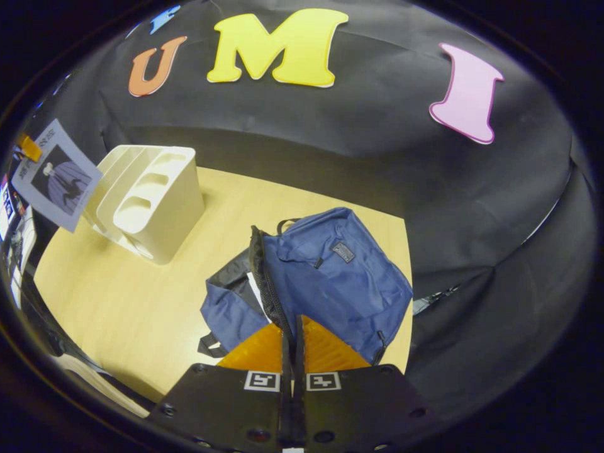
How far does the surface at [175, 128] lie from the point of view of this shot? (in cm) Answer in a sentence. Its depth is about 49.6 cm.
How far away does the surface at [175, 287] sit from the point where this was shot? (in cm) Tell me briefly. About 35.4 cm from the camera.
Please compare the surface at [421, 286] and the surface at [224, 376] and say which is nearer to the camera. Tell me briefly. The surface at [224, 376], I think.
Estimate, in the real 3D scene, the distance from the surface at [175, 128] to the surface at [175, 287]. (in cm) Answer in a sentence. They're about 53.9 cm apart.
